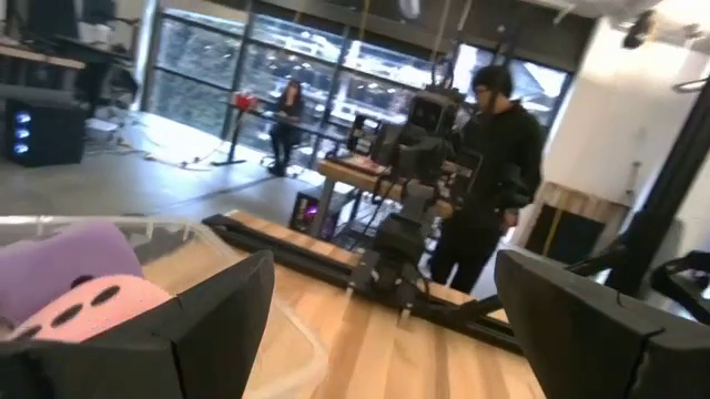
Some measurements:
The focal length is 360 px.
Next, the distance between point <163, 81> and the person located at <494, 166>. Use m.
~4.86 metres
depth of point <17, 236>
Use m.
~0.28 metres
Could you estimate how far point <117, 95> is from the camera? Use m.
~4.35 metres
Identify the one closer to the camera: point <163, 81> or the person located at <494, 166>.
The person located at <494, 166>
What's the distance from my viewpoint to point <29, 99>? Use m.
~2.73 metres
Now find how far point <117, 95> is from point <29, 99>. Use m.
~1.75 metres
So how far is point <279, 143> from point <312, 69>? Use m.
~1.04 metres
